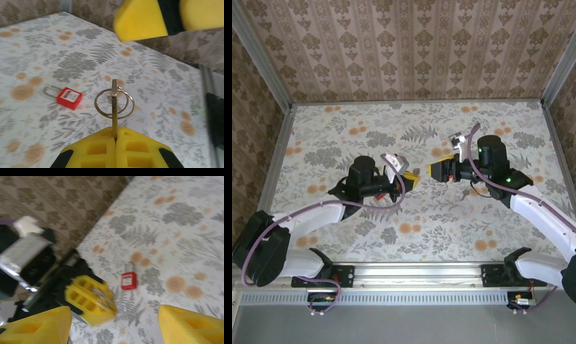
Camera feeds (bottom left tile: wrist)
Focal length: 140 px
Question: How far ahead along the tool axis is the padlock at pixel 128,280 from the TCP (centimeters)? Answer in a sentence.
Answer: Along the tool axis, the padlock at pixel 128,280 sits beyond the tool tip by 24.3 centimeters.

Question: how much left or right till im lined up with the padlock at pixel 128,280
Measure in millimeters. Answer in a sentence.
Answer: The lateral offset of the padlock at pixel 128,280 from the gripper fingertips is 43 millimeters to the right.

